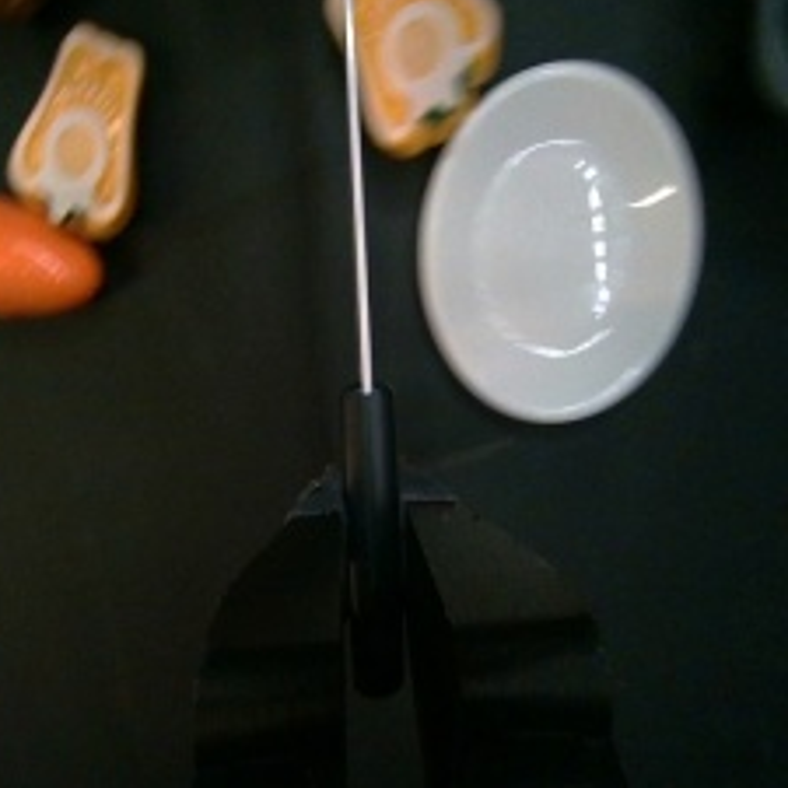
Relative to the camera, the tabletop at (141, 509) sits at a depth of 10 inches.
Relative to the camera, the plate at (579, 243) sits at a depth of 8 inches.
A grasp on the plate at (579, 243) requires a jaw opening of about 4 inches.
